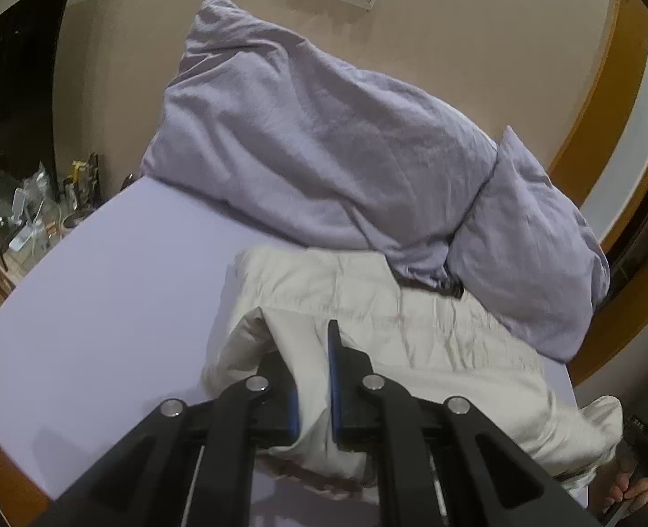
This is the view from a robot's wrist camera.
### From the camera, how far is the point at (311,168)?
0.418 m

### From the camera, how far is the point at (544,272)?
0.440 m

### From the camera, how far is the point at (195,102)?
0.372 m

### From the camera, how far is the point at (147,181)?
0.441 m

